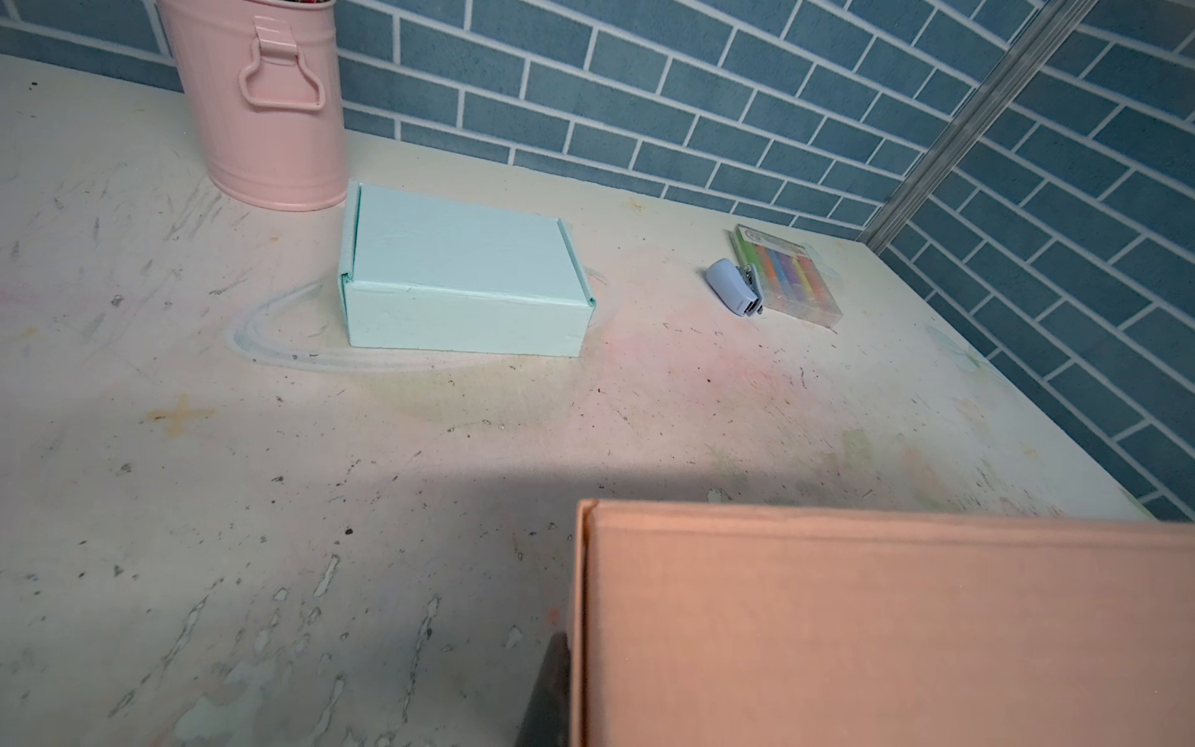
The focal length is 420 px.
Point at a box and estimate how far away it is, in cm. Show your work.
Pixel: (458, 276)
Endpoints: (340, 262), (589, 288)
Apparent span = sqrt((589 - 340)^2 + (288 - 262)^2) = 250 px
Physical span: about 15.2 cm
Distance = focal length * physical span / apparent span = 420 * 15.2 / 250 = 25.5 cm
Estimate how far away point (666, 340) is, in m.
0.36
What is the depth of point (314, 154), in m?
0.30
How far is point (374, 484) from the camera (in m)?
0.21
